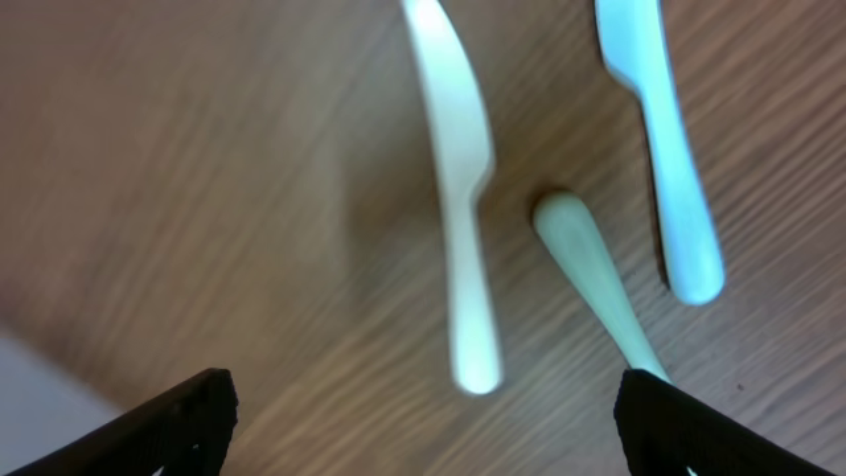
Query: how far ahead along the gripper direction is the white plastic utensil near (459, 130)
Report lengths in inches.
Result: 4.3 in or so.
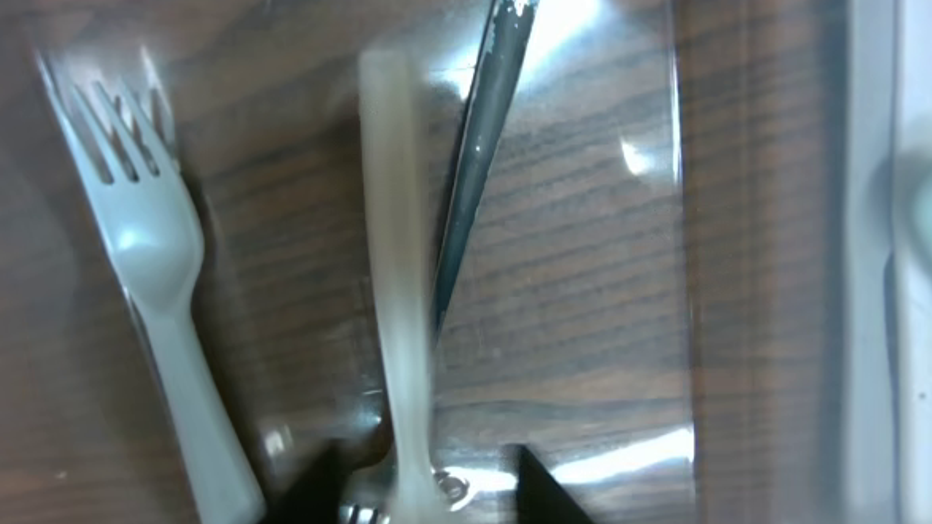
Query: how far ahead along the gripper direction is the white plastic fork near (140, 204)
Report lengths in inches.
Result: 2.6 in or so.
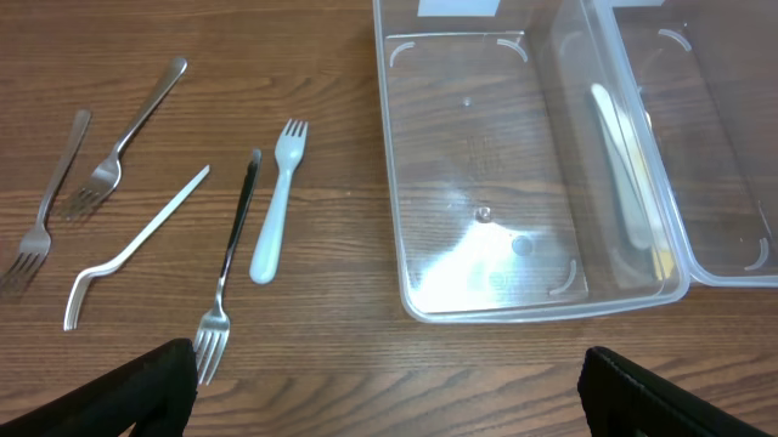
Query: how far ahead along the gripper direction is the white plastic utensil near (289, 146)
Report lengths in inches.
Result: 11.2 in or so.
